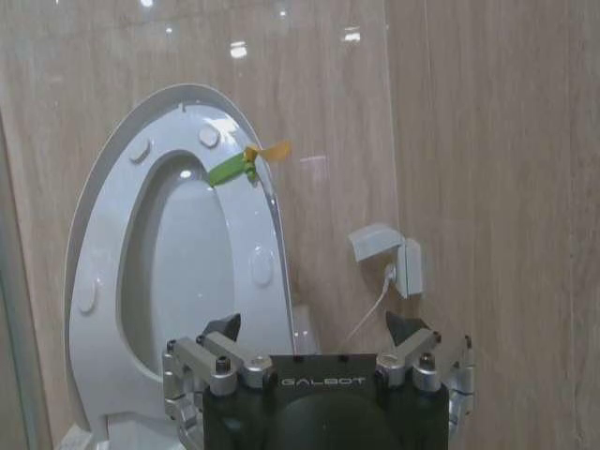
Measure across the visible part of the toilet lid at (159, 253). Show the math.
Physical size ≈ 38.1 cm
Endpoints: (66, 264), (282, 240)
Size in the image = sqrt((282 - 66)^2 + (264 - 240)^2) = 217 px
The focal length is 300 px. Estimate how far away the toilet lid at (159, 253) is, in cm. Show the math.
Distance from the camera = focal length * physical size / size in the image = 300 * 38.1 / 217 = 52.7 cm
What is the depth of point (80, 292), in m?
0.516
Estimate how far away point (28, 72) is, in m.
0.829
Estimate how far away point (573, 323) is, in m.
0.309
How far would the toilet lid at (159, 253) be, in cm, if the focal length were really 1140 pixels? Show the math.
Distance from the camera = focal length * physical size / size in the image = 1140 * 38.1 / 217 = 200.2 cm
